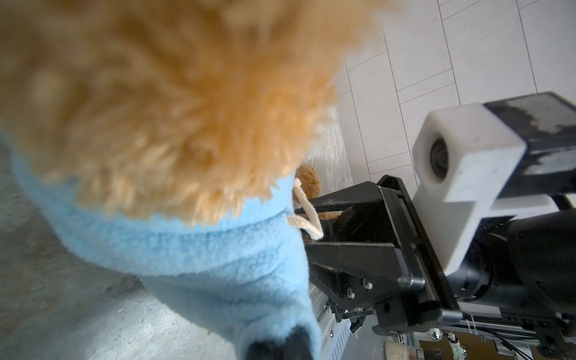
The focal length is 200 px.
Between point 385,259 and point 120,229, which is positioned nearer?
point 120,229

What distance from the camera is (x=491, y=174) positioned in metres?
0.074

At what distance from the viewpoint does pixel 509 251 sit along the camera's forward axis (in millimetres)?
137

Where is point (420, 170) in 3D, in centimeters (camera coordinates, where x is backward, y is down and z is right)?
(-10.4, -1.0, 7.4)

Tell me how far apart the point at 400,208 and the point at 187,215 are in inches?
5.31

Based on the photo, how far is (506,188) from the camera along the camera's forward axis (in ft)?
0.250

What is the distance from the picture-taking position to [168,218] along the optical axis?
0.173 ft

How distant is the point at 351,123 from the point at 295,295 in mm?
709

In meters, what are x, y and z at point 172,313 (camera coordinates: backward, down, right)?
(-0.142, 0.080, -0.074)

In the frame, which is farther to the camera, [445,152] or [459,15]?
[459,15]

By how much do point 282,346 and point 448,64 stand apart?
2.511ft

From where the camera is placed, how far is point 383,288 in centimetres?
11.7

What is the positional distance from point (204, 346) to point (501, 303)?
223mm

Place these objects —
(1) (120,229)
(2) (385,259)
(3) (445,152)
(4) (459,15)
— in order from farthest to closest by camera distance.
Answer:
(4) (459,15) → (2) (385,259) → (3) (445,152) → (1) (120,229)

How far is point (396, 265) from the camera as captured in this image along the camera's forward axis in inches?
4.27

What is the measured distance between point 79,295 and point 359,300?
0.165 m

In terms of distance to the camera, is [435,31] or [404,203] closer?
[404,203]

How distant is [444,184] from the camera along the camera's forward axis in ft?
0.287

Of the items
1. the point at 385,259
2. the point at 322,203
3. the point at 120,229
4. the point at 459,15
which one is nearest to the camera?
the point at 120,229

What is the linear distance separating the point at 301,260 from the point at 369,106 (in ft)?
2.307

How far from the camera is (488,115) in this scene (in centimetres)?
7.7

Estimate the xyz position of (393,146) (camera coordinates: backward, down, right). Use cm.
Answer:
(-63.1, -13.3, 36.4)

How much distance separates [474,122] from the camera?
79 millimetres
